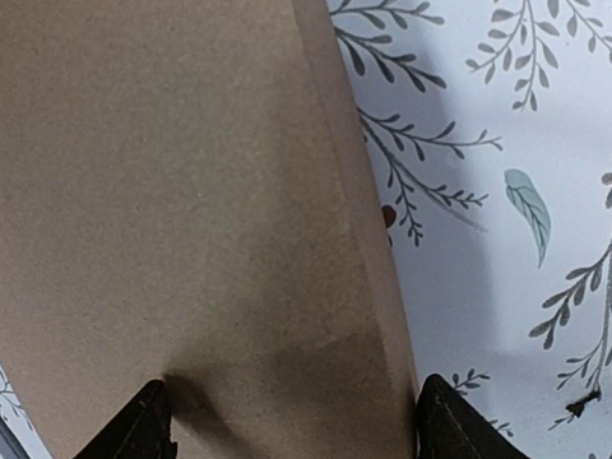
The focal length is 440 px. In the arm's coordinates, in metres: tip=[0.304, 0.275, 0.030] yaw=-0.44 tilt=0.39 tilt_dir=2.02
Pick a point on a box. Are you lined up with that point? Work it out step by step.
Box: pixel (135, 156)
Going straight down, the gripper lands at: (294, 401)
Error right in the image ≈ -0.027 m
Error up in the image ≈ 0.058 m
Image right, in the arm's axes = (cos(yaw), sin(yaw)) = (cos(-0.44), sin(-0.44)) = (0.905, -0.426)
Image up, in the arm's axes = (-sin(yaw), cos(yaw)) = (0.426, 0.905)
Move = error right · image right + error up · image up = -0.027 · (0.905, -0.426) + 0.058 · (0.426, 0.905) = (0.000, 0.064) m
Target = tip + move = (0.304, 0.275) + (0.000, 0.064) = (0.304, 0.339) m
Length of the move = √(0.000² + 0.064²) = 0.064 m
Lined up (within 0.02 m)? 0.064 ≥ 0.02, so no
